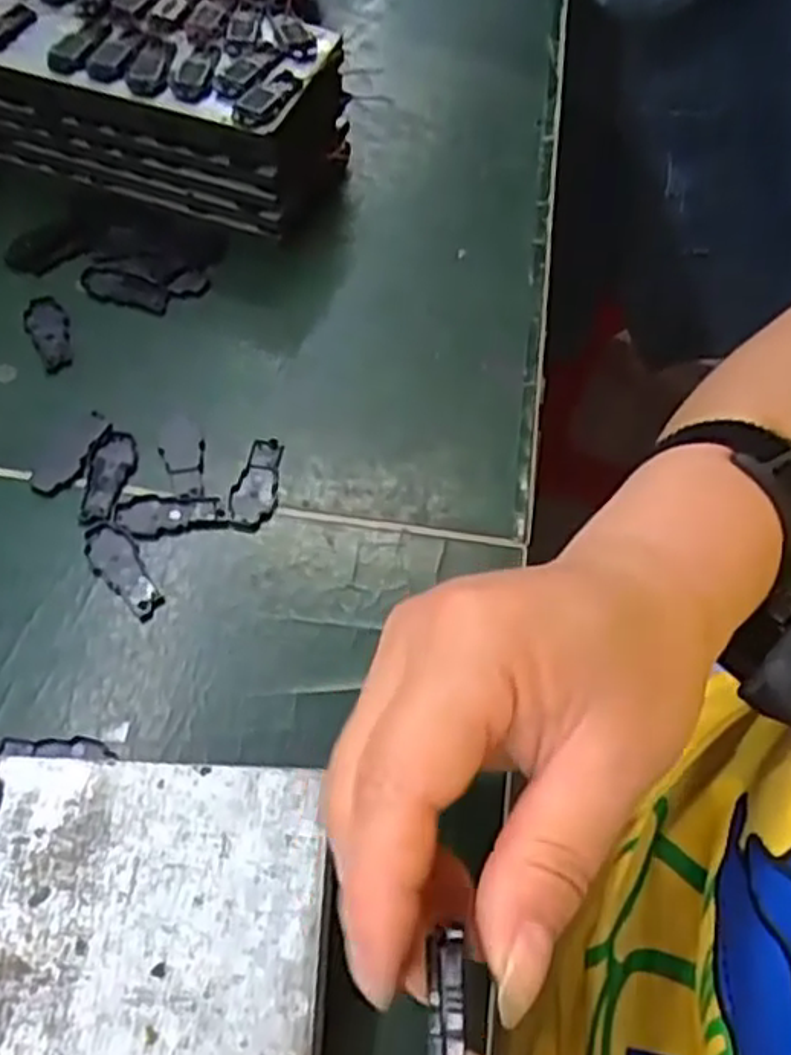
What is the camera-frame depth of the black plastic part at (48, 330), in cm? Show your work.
Edge pixels: (34, 298), (68, 365)
Actual size across the line of sight ≈ 3.0 cm
Size in pixels = √((68 - 34)² + (365 - 298)²) = 75 px
Focal length ≈ 920 px
Distance = focal length × actual size / size in pixels = 920 × 3.0 / 75 = 36.8 cm
